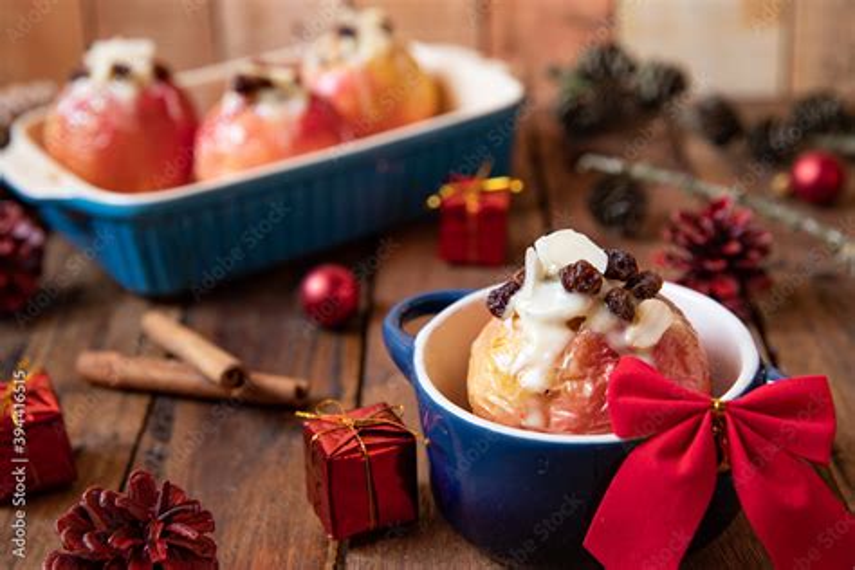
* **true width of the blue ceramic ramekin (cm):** 9.4
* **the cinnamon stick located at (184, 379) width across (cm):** 1.0
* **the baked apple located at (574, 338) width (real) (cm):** 5.9
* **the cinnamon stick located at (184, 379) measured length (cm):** 7.8
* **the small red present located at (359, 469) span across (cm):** 3.2
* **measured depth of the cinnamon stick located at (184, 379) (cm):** 63.4
